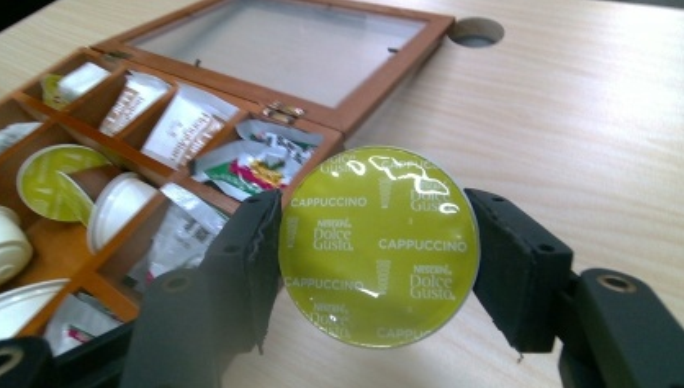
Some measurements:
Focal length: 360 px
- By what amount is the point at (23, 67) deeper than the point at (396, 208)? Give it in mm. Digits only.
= 314
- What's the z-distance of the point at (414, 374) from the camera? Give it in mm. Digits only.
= 171
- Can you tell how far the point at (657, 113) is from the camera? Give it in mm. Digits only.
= 242
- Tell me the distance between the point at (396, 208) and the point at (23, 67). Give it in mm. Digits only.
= 512
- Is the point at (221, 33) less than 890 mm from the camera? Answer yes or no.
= Yes.
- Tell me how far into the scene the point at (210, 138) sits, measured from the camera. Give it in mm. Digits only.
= 227
